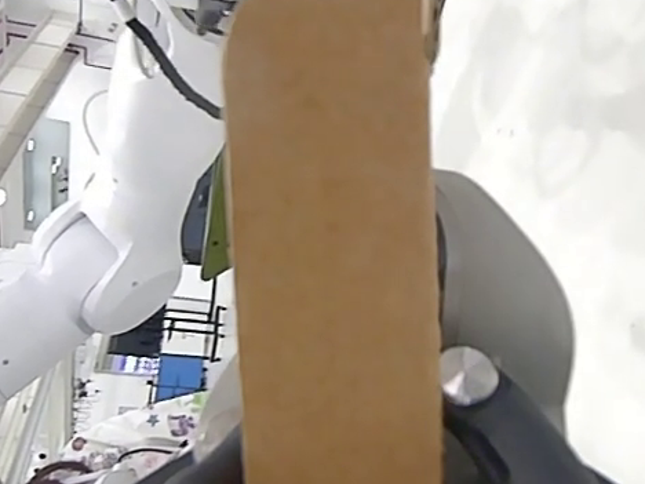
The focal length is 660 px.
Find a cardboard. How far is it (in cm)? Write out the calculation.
Pixel: (325, 48)
Edge pixels: (227, 140), (429, 135)
Size in pixels = √((429 - 227)² + (140 - 135)²) = 202 px
True size ≈ 2.2 cm
Depth = focal length × true size / size in pixels = 660 × 2.2 / 202 = 7.2 cm
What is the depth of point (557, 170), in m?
0.41
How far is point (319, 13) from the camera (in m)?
0.07
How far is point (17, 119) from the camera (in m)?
6.20
